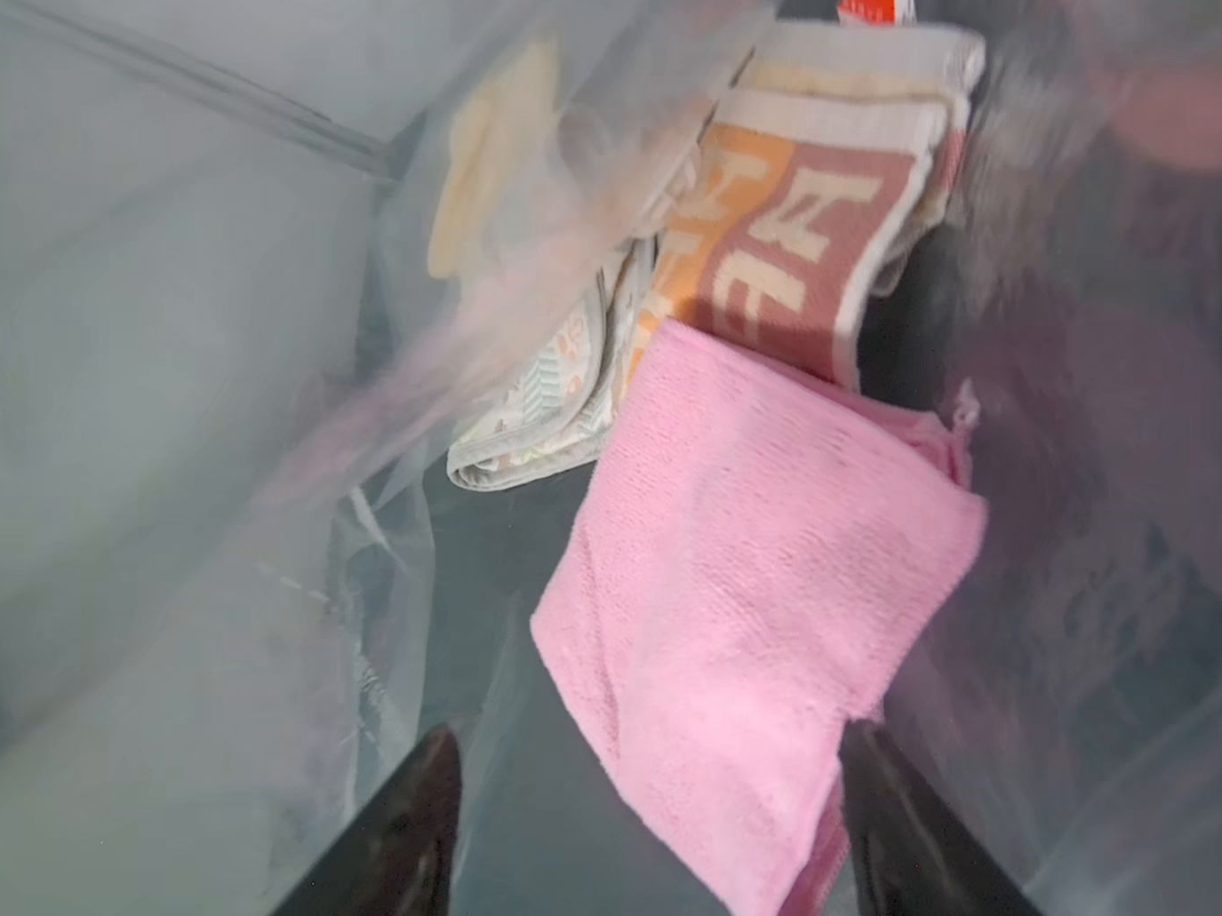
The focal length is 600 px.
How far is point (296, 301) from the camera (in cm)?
67.2
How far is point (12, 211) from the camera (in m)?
0.525
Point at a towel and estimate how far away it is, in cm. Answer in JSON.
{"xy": [778, 527], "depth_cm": 18.1}
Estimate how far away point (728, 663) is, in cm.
18.3
